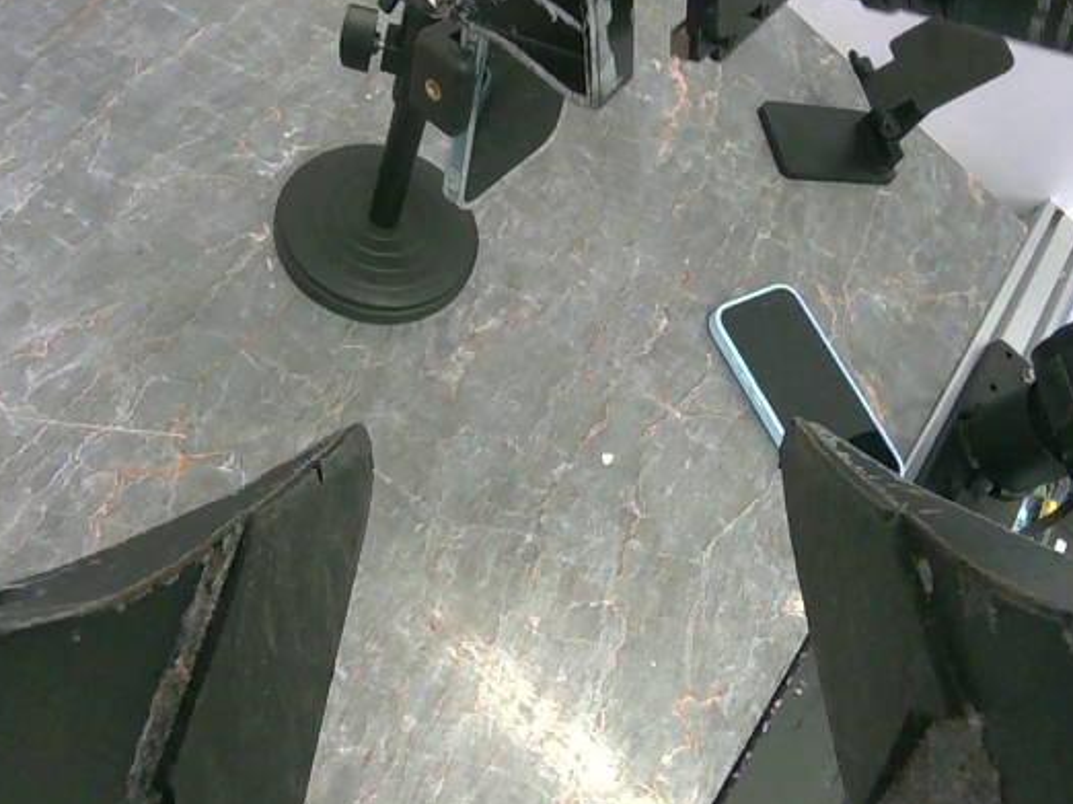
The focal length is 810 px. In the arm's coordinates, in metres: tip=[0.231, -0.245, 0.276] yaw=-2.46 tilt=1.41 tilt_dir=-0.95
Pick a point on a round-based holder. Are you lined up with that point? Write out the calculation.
Round-based holder: pixel (375, 274)
Spot straight below the gripper: (385, 653)
Gap right in the image ≈ -0.029 m
Gap up in the image ≈ 0.187 m
Image right, in the arm's axes = (cos(yaw), sin(yaw)) = (cos(-2.46), sin(-2.46)) = (-0.777, -0.630)
Image up, in the arm's axes = (-sin(yaw), cos(yaw)) = (0.630, -0.777)
Move = gap right · image right + gap up · image up = -0.029 · (-0.777, -0.630) + 0.187 · (0.630, -0.777) = (0.140, -0.127) m
New position = tip + move = (0.231, -0.245) + (0.140, -0.127) = (0.371, -0.372) m
Length of the move = √(0.140² + (-0.127)²) = 0.189 m
Lined up (within 0.02 m)? 0.189 ≥ 0.02, so no
